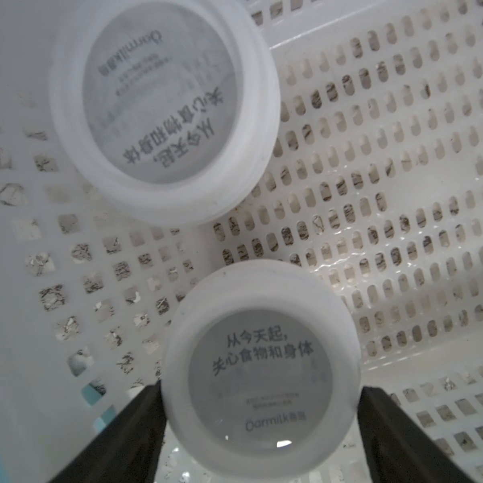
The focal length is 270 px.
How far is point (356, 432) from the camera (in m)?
0.144
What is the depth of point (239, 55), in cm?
7.6
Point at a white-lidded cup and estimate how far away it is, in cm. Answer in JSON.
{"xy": [164, 77], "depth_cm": 7.9}
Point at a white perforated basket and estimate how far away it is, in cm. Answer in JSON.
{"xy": [448, 188], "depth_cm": 15.4}
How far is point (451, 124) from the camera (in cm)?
15.0
